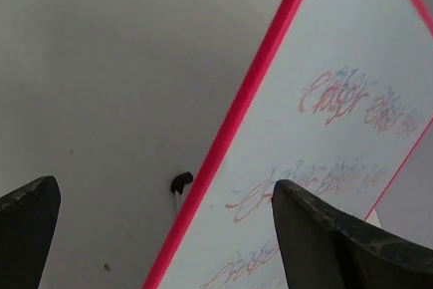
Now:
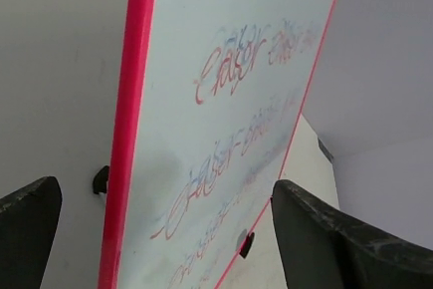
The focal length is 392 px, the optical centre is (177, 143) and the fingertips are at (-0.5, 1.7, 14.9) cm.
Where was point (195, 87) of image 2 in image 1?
[303, 94]
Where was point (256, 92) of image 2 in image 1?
[346, 139]
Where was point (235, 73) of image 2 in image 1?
[335, 106]
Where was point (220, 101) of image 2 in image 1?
[316, 122]
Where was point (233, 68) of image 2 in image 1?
[335, 100]
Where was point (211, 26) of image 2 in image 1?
[331, 51]
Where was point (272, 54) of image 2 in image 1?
[370, 113]
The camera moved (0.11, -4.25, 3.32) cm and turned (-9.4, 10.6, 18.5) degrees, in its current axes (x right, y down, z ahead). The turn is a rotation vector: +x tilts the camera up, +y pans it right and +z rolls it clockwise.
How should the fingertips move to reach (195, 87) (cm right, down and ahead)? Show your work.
Same point in image 1: (303, 94)
Lens distortion: small
Without the rotation = (303, 94) rotated by (9.4, -10.6, -18.5) degrees = (199, 4)
Shift in y = 4 - 87 = -83 px
Pixels from centre = 4 - 143 = -139 px
Depth = (focal length * move down - pixels from centre * move ahead) / shift = (392 * (-4.25) - (-139) * 3.32) / (-83) = (-1666 - (-461.48)) / (-83) = -1204.52 / (-83) = 14.5 cm
Right of the camera = (x - centre x) * depth / focal length = (195 - 177) * 14.5 / 392 = 0.7 cm
Down from the camera = (y - centre y) * depth / focal length = (87 - 143) * 14.5 / 392 = -2.1 cm
From the fingertips = (right, down, depth) - fingertips = (0.7, -2.1, 14.5) - (-0.5, 1.7, 14.9) = (1.2, -3.8, -0.4) cm
Between the fingers? no
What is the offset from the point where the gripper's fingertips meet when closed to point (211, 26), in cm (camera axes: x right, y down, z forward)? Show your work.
Same point in image 1: (331, 51)
Lens distortion: small
Without the rotation = (331, 51) rotated by (9.4, -10.6, -18.5) degrees = (213, -47)
Shift in y = -47 - 26 = -73 px
Pixels from centre = -47 - 143 = -190 px
Depth = (focal length * move down - pixels from centre * move ahead) / shift = (392 * (-4.25) - (-190) * 3.32) / (-73) = (-1666 - (-630.8)) / (-73) = -1035.2 / (-73) = 14.2 cm
Right of the camera = (x - centre x) * depth / focal length = (211 - 177) * 14.2 / 392 = 1.2 cm
Down from the camera = (y - centre y) * depth / focal length = (26 - 143) * 14.2 / 392 = -4.2 cm
From the fingertips = (right, down, depth) - fingertips = (1.2, -4.2, 14.2) - (-0.5, 1.7, 14.9) = (1.7, -5.9, -0.7) cm
Between the fingers? no
